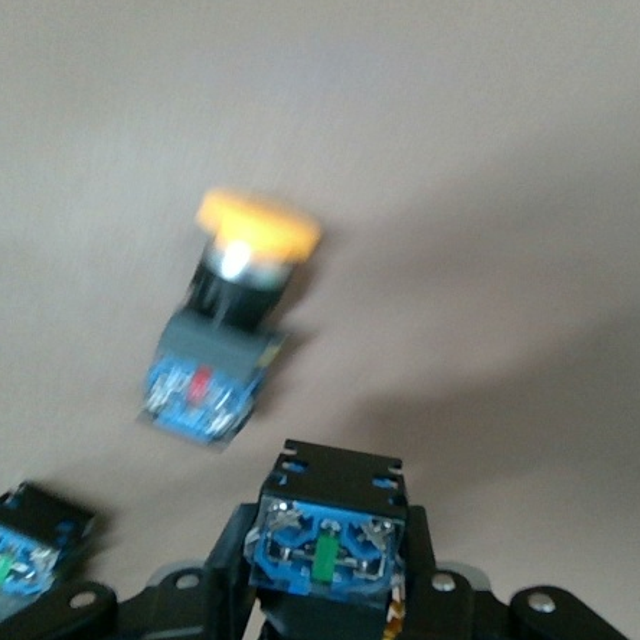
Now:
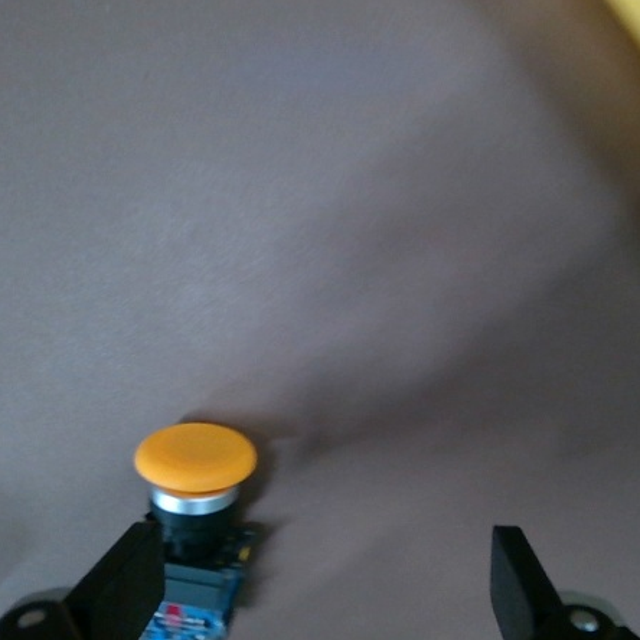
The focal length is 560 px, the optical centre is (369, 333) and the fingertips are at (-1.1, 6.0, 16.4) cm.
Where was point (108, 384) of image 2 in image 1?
[169, 157]
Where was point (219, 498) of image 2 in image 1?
[274, 272]
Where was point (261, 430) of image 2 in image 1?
[324, 222]
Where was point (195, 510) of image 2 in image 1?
[247, 280]
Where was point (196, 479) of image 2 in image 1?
[266, 235]
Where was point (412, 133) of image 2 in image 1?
out of view
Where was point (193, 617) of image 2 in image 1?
[222, 385]
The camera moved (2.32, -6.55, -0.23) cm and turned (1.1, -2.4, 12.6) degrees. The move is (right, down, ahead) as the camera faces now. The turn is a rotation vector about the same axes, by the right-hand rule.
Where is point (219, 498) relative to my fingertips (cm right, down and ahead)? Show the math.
In image 1: (274, 272)
Lens distortion: small
Corrected for the turn = (274, 272) rotated by (-1.1, 2.4, -12.6) degrees = (288, 303)
Disparity in y = 303 - 498 = -195 px
Pixels from centre = 303 - 333 = -30 px
Depth = (focal length * move down - pixels from centre * move ahead) / disparity = (560 * (-6.55) - (-30) * (-0.23)) / (-195) = (-3668 - 6.9) / (-195) = -3674.9 / (-195) = 18.8 cm
Right of the camera = (x - centre x) * depth / focal length = (219 - 369) * 18.8 / 560 = -5.0 cm
Down from the camera = (y - centre y) * depth / focal length = (498 - 333) * 18.8 / 560 = 5.5 cm
Offset = (right, down, depth) - fingertips = (-5.0, 5.5, 18.8) - (-1.1, 6.0, 16.4) = (-3.9, -0.5, 2.4) cm
Would the fingertips close on that exact spot? no
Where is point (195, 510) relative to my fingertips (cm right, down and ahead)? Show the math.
In image 1: (247, 280)
Lens distortion: small
Corrected for the turn = (247, 280) rotated by (-1.1, 2.4, -12.6) degrees = (264, 316)
Disparity in y = 316 - 510 = -194 px
Pixels from centre = 316 - 333 = -17 px
Depth = (focal length * move down - pixels from centre * move ahead) / disparity = (560 * (-6.55) - (-17) * (-0.23)) / (-194) = (-3668 - 3.91) / (-194) = -3671.91 / (-194) = 18.9 cm
Right of the camera = (x - centre x) * depth / focal length = (195 - 369) * 18.9 / 560 = -5.9 cm
Down from the camera = (y - centre y) * depth / focal length = (510 - 333) * 18.9 / 560 = 6.0 cm
Offset = (right, down, depth) - fingertips = (-5.9, 6.0, 18.9) - (-1.1, 6.0, 16.4) = (-4.8, 0.0, 2.5) cm
Would the fingertips close on that exact spot? no
